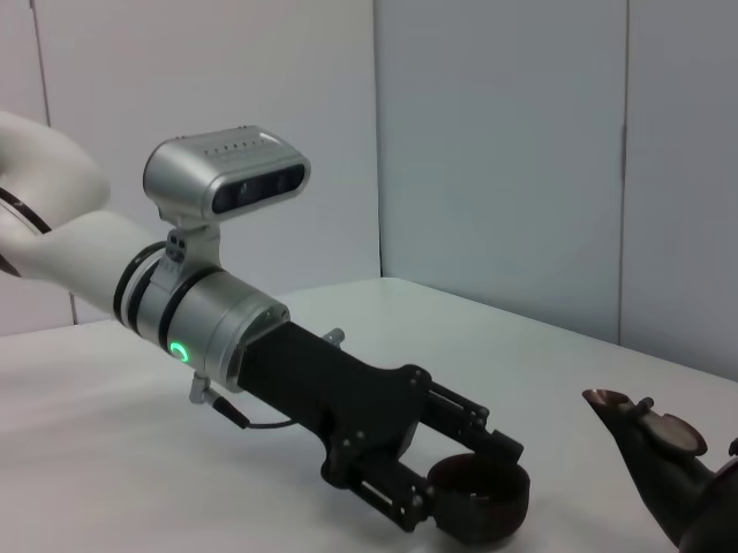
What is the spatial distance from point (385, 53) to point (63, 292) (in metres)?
0.483

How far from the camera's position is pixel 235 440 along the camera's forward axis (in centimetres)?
47.6

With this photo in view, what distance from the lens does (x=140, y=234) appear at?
1.314ft

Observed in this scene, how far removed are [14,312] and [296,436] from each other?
1.425 feet

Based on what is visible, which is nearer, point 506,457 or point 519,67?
point 506,457

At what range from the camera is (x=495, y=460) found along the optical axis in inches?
14.37

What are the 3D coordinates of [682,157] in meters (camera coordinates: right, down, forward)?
(0.249, -0.099, 0.574)

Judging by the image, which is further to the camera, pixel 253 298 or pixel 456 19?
pixel 456 19

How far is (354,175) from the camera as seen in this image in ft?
3.032

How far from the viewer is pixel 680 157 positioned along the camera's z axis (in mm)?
575

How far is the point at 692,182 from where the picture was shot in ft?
1.867

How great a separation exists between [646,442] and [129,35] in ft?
2.247

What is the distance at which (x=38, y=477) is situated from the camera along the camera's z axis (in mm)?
433

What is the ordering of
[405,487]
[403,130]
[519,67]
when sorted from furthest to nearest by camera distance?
[403,130], [519,67], [405,487]

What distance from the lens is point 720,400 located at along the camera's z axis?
0.514m

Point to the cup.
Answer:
(477, 497)

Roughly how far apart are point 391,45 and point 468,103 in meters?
0.163

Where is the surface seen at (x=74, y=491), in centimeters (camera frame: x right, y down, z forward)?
(-17.8, 12.5, 41.4)
